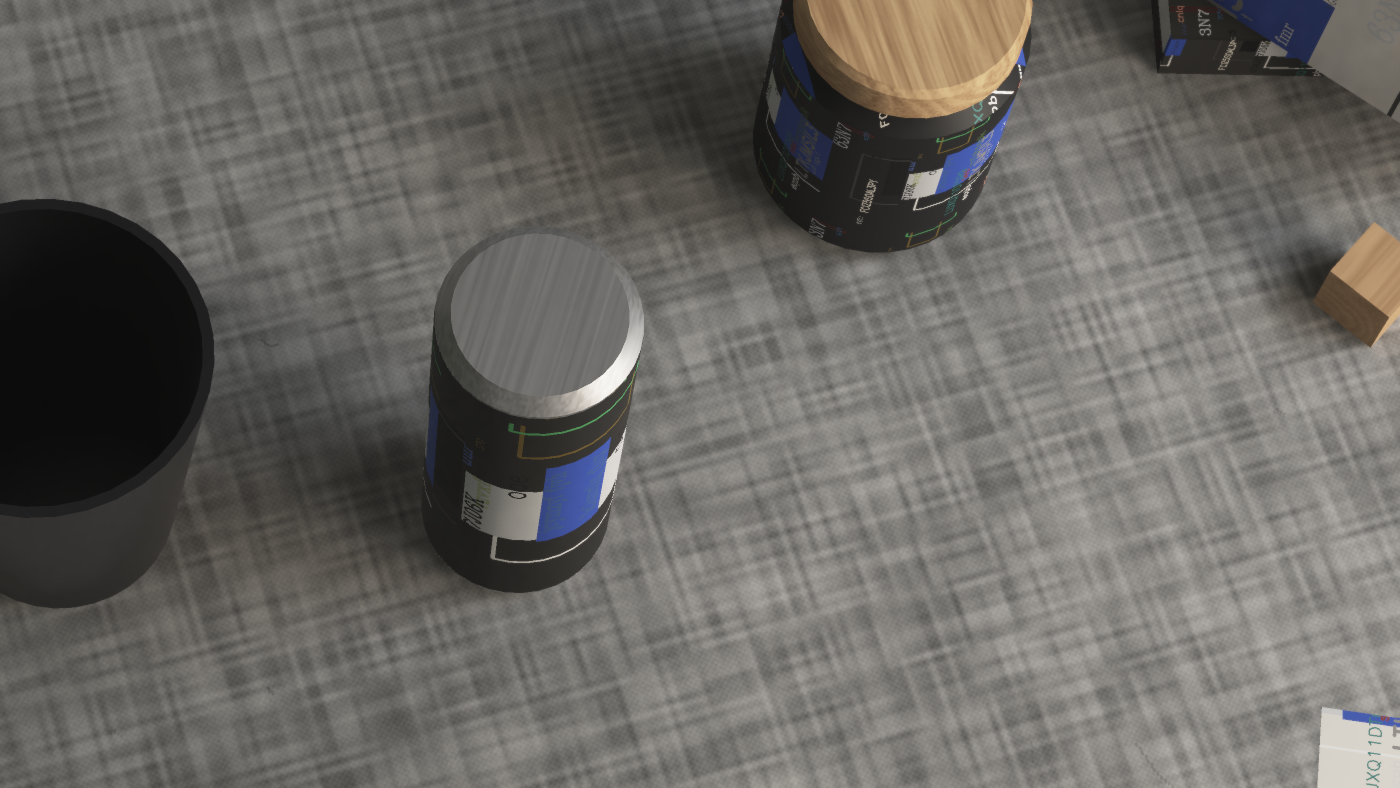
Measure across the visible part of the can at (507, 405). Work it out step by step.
Actual size ~ 5.2 cm
Edges: (429, 391), (625, 428)
Apparent size = sqrt((625 - 429)**2 + (428 - 391)**2) = 199 px
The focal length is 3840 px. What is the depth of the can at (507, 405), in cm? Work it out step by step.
Depth = focal length * actual size / apparent size = 3840 * 5.2 / 199 = 100.3 cm
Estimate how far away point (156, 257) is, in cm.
99.7
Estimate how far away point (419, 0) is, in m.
1.148
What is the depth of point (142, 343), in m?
1.038
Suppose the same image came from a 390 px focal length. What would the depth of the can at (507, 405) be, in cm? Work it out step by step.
Depth = focal length * actual size / apparent size = 390 * 5.2 / 199 = 10.2 cm
